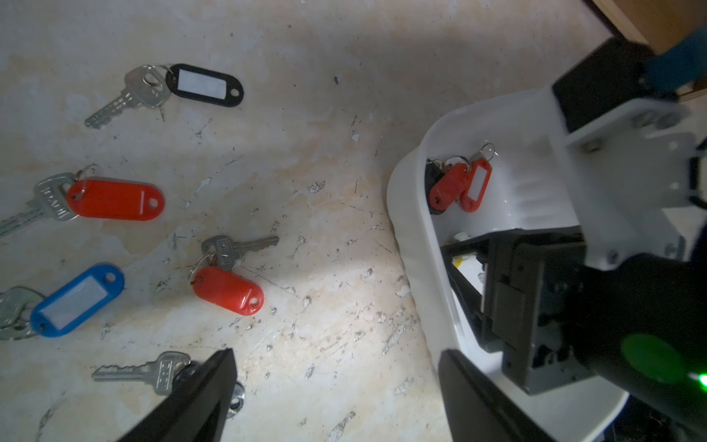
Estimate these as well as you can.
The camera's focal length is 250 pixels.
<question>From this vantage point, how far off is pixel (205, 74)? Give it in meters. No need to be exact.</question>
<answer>0.17 meters</answer>
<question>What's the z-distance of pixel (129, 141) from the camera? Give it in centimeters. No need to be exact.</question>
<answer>16 centimeters</answer>
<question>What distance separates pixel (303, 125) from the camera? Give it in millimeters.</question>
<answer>195 millimeters</answer>
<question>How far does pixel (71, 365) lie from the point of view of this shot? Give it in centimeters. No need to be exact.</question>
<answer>15 centimeters</answer>
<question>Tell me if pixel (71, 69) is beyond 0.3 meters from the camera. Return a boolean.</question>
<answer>false</answer>
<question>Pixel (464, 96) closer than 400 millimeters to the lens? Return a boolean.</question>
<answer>true</answer>
